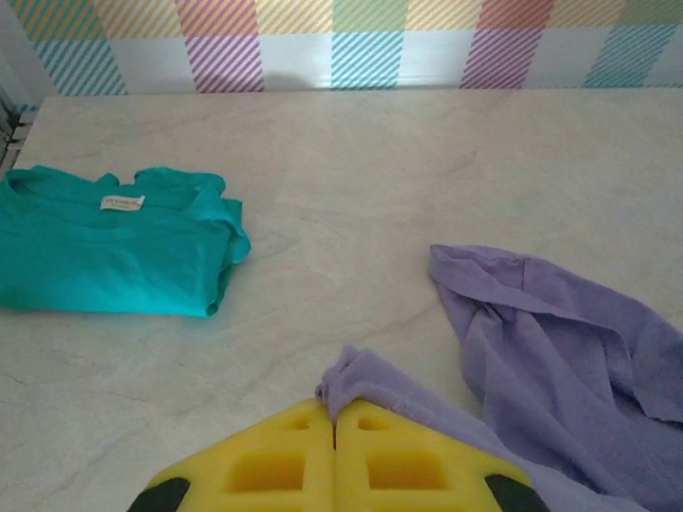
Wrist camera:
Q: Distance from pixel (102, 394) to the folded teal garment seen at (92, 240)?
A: around 5.3 inches
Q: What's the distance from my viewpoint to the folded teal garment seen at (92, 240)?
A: around 16.3 inches
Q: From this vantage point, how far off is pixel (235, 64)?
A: around 22.7 inches
